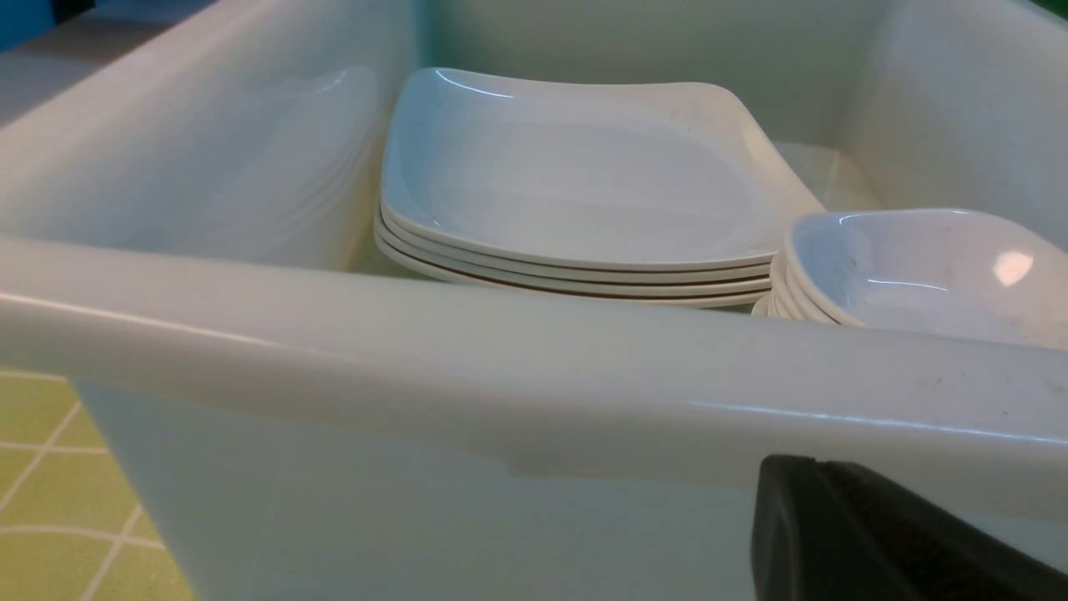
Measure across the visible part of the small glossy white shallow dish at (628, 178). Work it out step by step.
True size ≈ 23.9 cm
Opposite edges: (385, 161), (804, 185)
Size in pixels = sqrt((804 - 385)^2 + (185 - 161)^2) = 420 px
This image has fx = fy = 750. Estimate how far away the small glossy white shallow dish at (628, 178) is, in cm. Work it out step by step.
Distance from the camera = focal length * true size / size in pixels = 750 * 23.9 / 420 = 42.7 cm
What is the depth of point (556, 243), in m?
0.404
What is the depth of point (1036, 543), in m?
0.125
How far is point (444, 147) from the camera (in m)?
0.461
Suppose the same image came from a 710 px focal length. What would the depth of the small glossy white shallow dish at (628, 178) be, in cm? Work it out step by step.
Distance from the camera = focal length * true size / size in pixels = 710 * 23.9 / 420 = 40.4 cm
